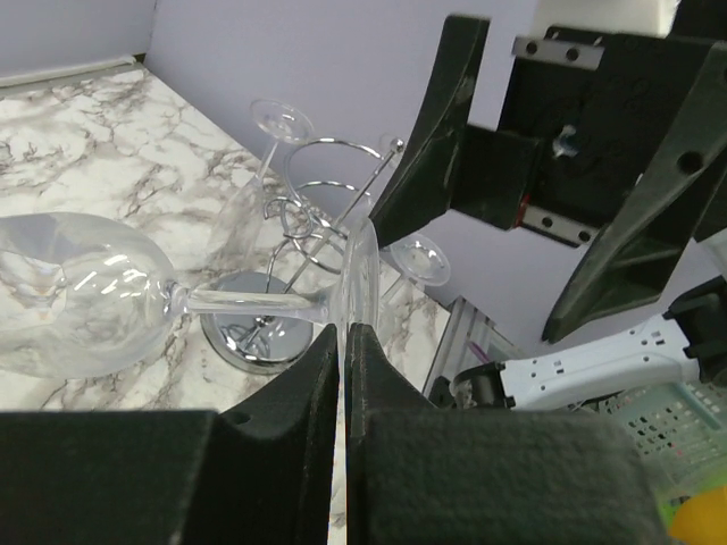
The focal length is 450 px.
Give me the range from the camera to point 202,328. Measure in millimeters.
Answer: 535 mm
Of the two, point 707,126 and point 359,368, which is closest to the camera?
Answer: point 359,368
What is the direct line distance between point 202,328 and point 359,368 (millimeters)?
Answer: 478 mm
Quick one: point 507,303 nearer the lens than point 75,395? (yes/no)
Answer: no
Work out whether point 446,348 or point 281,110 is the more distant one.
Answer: point 446,348
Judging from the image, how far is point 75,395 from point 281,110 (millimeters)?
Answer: 346 mm
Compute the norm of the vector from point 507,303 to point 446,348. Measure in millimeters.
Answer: 165 mm
